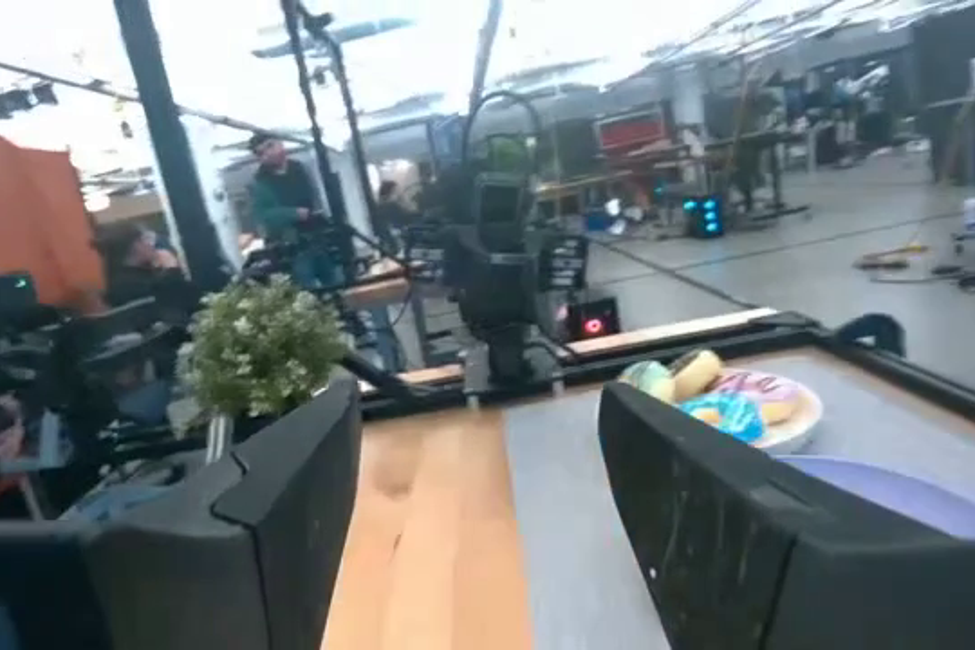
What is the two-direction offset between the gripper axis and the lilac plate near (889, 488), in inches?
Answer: It's 11.8in right and 7.3in down in the gripper's frame.
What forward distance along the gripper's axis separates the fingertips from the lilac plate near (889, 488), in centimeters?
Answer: 23.3cm forward.
